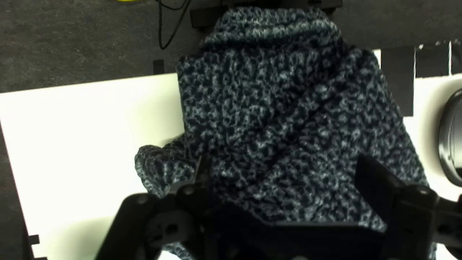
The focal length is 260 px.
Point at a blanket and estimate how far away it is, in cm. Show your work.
Pixel: (281, 90)
Endpoints: (179, 90), (410, 141)
Size in pixels = √((410 − 179)² + (141 − 90)²) = 237 px
True size ≈ 26.8 cm
Distance = focal length × true size ÷ size in pixels = 260 × 26.8 ÷ 237 = 29.4 cm
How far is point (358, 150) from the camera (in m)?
0.275
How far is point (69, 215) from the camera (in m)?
0.458
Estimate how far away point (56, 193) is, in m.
0.452
